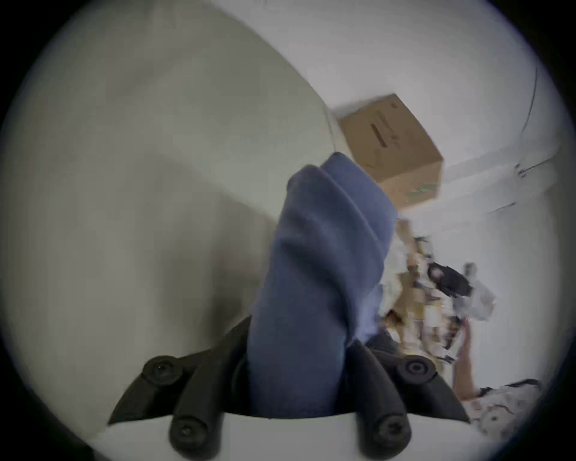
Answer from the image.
what is distance of point 350,103 to the camera
A. 161.4 inches
B. 75.5 inches
C. 35.3 inches
D. 345.0 inches
=> C
Depth estimate for point 409,151, please.
A. 28.8 inches
B. 6.9 inches
C. 14.1 inches
=> A
Figure out whether point 180,196 or point 247,291 is nearer the camera.
A. point 180,196
B. point 247,291
=> A
Judging by depth only, is point 225,85 nearer to the viewer than point 239,176?
A. Yes
B. No
=> B
What's the distance between point 409,151 and point 180,196?
A. 20.6 inches
B. 10.1 inches
C. 41.9 inches
D. 85.3 inches
=> C
Would point 229,318 be more than 8 inches from the camera in this shot?
A. Yes
B. No
=> B
How far is point 229,318 away from point 225,85?
A. 19.7 inches
B. 9.8 inches
C. 28.1 inches
D. 13.9 inches
=> D
